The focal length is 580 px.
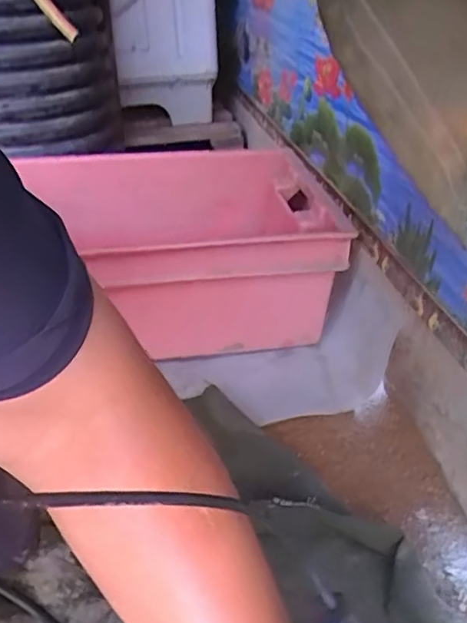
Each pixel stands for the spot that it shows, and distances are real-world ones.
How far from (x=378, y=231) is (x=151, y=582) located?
56.7 centimetres

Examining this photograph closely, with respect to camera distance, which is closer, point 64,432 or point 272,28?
point 64,432

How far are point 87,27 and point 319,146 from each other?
1.734ft

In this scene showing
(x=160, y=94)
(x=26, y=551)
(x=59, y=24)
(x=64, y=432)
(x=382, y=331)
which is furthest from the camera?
(x=160, y=94)

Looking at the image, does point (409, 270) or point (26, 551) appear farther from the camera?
point (409, 270)

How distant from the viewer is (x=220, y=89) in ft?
5.77

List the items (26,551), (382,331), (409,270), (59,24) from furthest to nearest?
(59,24) → (382,331) → (409,270) → (26,551)

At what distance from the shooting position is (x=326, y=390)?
816mm

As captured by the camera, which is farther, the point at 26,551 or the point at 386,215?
the point at 386,215

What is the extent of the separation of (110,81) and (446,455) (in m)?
1.02

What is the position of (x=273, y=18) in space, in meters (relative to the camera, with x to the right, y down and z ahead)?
(0.089, -0.649, 1.328)

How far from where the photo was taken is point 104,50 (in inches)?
47.62

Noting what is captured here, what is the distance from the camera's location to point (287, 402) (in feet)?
2.62

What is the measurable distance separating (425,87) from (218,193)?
83.0 cm

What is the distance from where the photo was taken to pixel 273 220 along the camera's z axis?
3.336ft

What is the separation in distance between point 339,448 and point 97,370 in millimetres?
507

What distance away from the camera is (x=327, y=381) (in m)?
0.84

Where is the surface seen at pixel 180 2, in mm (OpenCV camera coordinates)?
(-127, -736, 1437)

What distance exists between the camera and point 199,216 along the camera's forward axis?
1.21 m

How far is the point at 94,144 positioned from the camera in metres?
1.19

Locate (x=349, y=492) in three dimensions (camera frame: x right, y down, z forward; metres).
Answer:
(0.134, 0.209, 0.663)

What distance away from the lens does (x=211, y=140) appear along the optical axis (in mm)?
1537

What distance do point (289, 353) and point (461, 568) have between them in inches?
15.73
